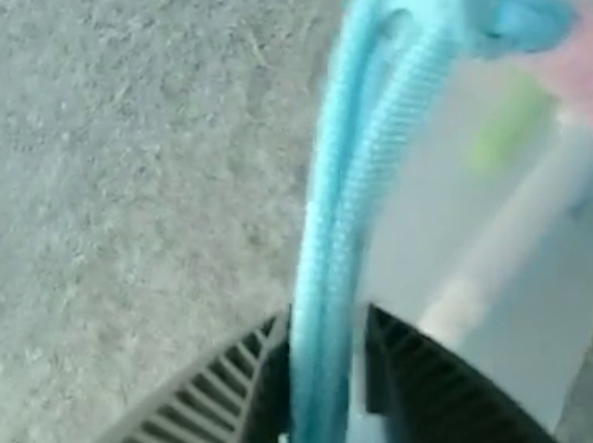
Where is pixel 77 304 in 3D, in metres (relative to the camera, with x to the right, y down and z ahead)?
(-0.079, 0.030, 0.272)

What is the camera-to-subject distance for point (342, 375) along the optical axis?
4.75 inches

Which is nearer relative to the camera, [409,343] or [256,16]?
[409,343]

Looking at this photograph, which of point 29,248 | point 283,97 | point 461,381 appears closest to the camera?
point 461,381

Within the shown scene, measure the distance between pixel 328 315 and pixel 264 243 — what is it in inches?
4.57

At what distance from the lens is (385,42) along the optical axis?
0.366ft

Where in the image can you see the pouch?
[493, 234]

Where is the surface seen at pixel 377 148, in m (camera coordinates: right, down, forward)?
(0.013, -0.012, 0.113)

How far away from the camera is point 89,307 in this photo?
26.9 cm

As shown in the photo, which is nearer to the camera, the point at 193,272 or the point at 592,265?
the point at 592,265

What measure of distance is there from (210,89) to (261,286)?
7.1 centimetres

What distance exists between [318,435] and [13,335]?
7.88 inches

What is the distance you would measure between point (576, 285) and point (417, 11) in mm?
96

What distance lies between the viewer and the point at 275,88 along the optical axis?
0.774 ft

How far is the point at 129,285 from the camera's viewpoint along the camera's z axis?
26.0cm

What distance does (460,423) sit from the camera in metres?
0.094

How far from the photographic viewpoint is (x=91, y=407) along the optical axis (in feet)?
0.865

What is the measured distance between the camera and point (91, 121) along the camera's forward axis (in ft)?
0.910
